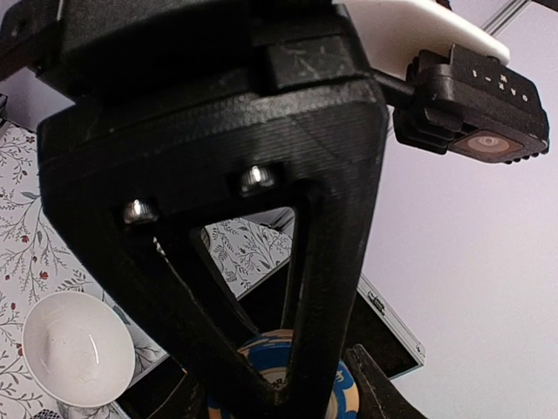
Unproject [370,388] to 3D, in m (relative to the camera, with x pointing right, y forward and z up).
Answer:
(0.023, 0.065, -0.047)

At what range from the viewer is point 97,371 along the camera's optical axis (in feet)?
0.792

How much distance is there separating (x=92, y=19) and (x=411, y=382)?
0.609 metres

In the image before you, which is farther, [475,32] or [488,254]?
[488,254]

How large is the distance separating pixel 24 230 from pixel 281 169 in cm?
41.5

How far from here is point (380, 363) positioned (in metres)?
0.318

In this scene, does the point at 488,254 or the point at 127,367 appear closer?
the point at 127,367

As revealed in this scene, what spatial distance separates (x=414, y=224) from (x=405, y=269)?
9.2 centimetres

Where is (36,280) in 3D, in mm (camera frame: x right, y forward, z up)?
(-293, 266, -87)

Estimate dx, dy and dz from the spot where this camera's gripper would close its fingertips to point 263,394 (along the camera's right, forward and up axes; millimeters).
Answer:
(-5, -38, 12)

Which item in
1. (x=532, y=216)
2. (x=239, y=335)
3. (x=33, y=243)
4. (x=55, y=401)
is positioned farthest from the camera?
(x=532, y=216)

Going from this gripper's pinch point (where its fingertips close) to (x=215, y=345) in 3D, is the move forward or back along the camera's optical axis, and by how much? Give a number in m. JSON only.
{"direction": "back", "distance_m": 0.042}

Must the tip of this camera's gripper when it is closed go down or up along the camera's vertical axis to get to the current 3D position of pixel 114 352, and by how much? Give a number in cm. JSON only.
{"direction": "down", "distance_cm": 9.9}

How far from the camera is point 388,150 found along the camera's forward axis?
66.4cm

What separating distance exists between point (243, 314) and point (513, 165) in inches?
22.98

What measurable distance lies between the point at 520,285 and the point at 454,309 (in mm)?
127

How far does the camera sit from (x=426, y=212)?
0.552m

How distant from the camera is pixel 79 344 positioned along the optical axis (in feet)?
0.825

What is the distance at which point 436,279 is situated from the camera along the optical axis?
0.494 m

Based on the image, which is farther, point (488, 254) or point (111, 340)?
point (488, 254)

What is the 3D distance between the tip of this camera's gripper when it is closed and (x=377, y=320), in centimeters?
24.5

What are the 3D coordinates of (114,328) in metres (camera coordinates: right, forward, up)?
(-0.176, 0.264, -0.127)

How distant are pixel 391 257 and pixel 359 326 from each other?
294 mm

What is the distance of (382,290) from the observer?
566mm

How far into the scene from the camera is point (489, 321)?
39.5 centimetres

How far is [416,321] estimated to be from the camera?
1.616ft

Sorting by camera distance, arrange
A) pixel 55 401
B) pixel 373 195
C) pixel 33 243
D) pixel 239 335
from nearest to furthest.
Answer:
pixel 373 195
pixel 239 335
pixel 55 401
pixel 33 243
